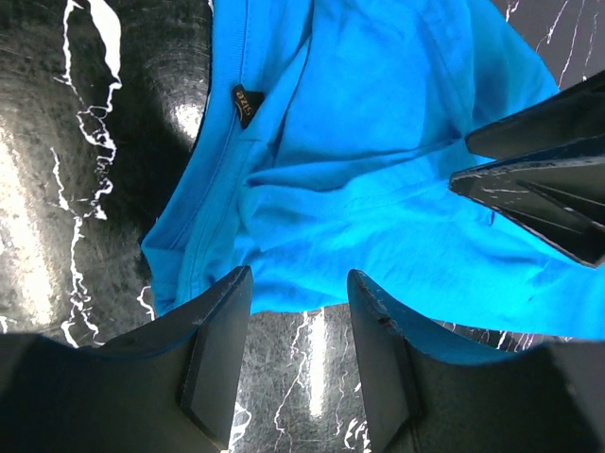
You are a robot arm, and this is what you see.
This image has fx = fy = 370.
[INFO] required lateral move for the blue cloth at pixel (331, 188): right
